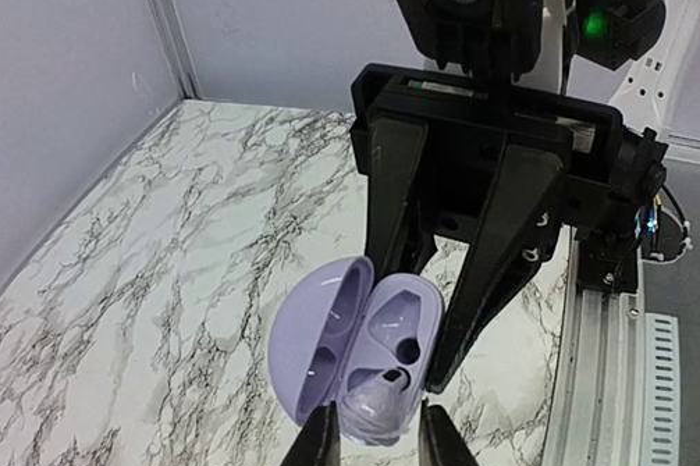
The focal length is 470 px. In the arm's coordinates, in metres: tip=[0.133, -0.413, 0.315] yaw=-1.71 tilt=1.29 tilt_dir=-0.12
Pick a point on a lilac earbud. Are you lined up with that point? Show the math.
Lilac earbud: at (375, 401)
Going straight down, the gripper lands at: (386, 454)
Gap right in the picture ≈ -0.003 m
Gap up in the picture ≈ 0.012 m
Picture right, in the arm's axes = (cos(yaw), sin(yaw)) = (cos(-1.71), sin(-1.71)) = (-0.139, -0.990)
Picture up, in the arm's axes = (-sin(yaw), cos(yaw)) = (0.990, -0.139)
Move = gap right · picture right + gap up · picture up = -0.003 · (-0.139, -0.990) + 0.012 · (0.990, -0.139) = (0.012, 0.001) m
Target = tip + move = (0.133, -0.413) + (0.012, 0.001) = (0.145, -0.412) m
Distance to move = √(0.012² + 0.001²) = 0.012 m
Lined up (within 0.02 m)? 0.012 < 0.02, so yes
